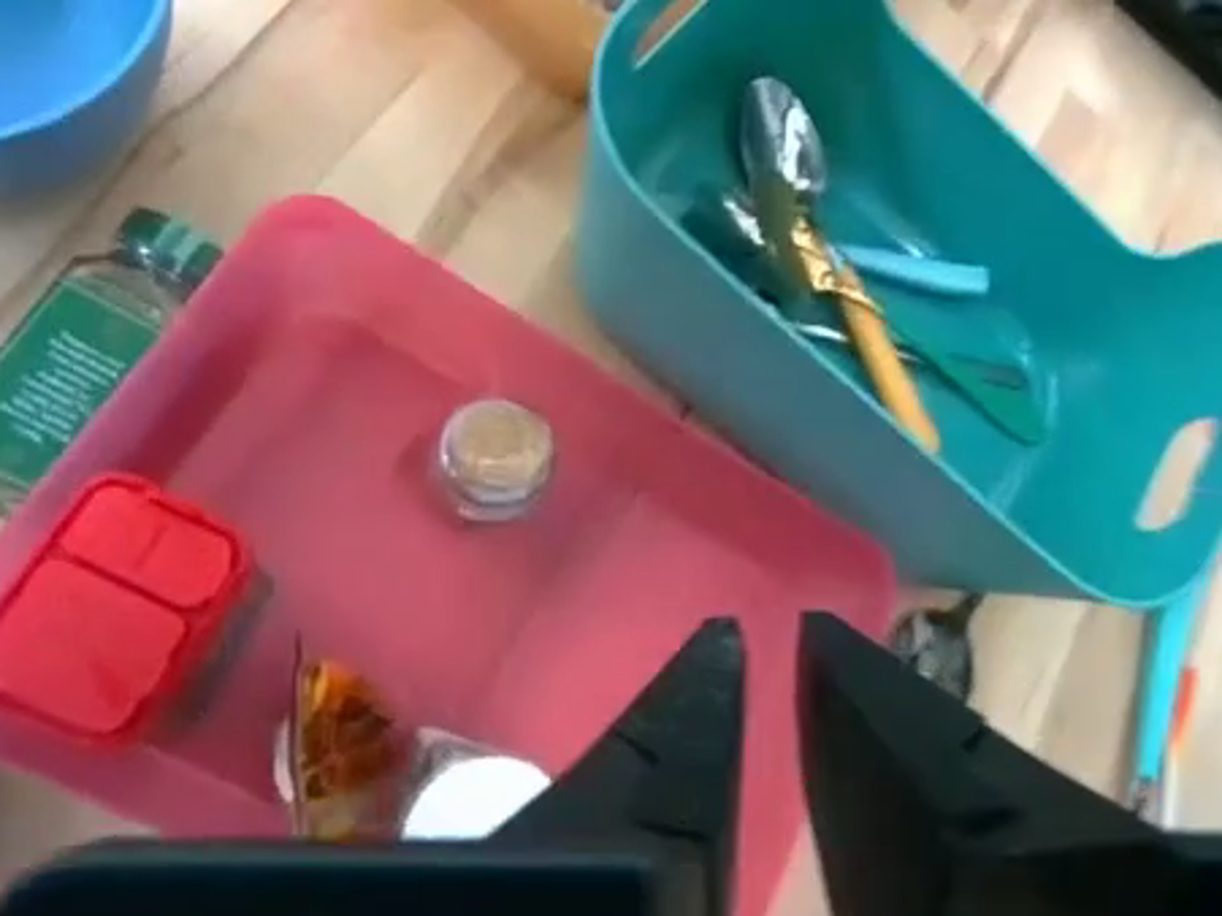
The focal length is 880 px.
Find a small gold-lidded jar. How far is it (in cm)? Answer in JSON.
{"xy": [491, 453], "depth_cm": 29.1}
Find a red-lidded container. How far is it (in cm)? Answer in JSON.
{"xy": [107, 586], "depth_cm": 22.4}
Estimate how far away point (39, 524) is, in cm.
23.3
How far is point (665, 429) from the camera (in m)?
0.318
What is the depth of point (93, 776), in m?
0.231
